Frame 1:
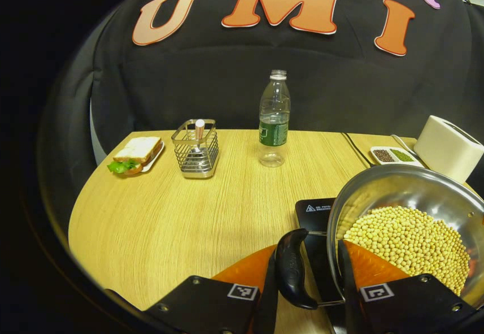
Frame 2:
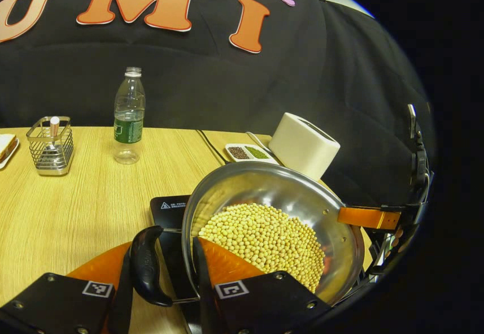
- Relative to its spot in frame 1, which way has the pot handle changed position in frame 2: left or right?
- left
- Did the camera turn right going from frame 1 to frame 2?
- yes
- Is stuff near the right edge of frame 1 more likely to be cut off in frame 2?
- no
